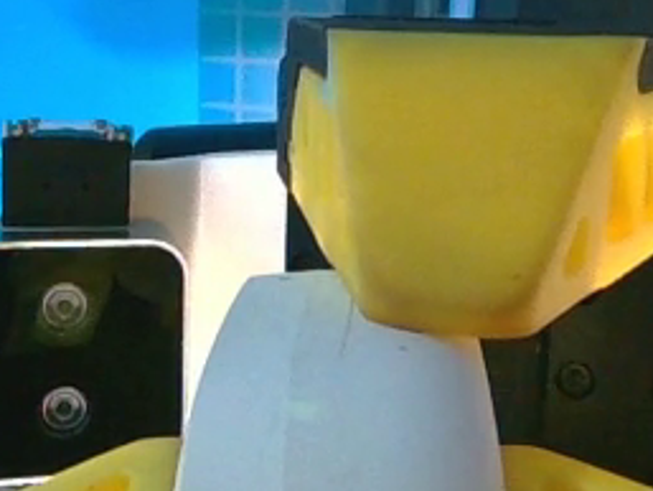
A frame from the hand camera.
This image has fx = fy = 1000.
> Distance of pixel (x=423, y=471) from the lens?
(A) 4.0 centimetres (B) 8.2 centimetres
B
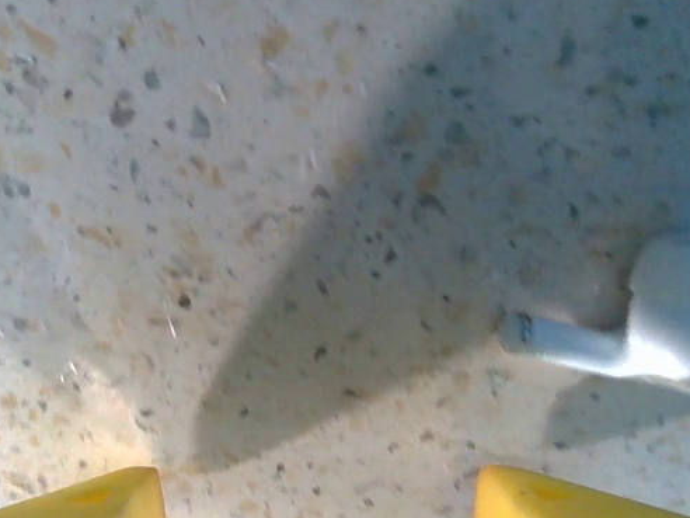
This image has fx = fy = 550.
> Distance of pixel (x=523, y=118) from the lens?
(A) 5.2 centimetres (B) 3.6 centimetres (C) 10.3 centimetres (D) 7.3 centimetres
D
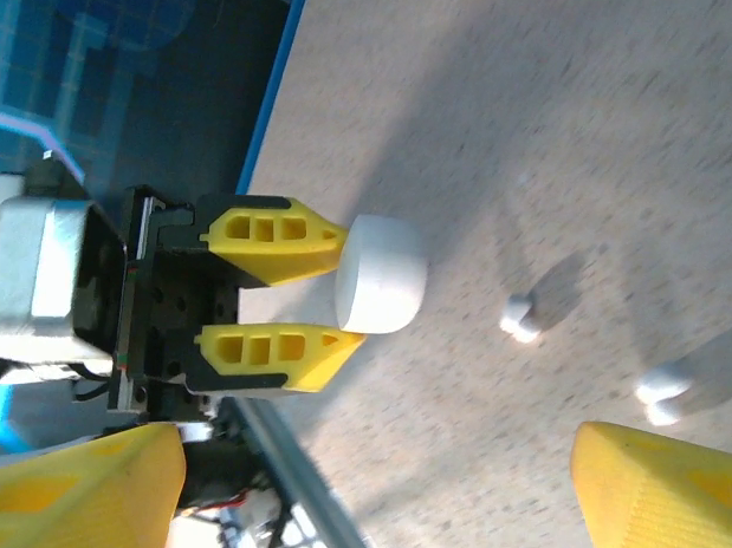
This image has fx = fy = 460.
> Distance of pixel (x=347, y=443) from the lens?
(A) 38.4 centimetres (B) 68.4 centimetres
A
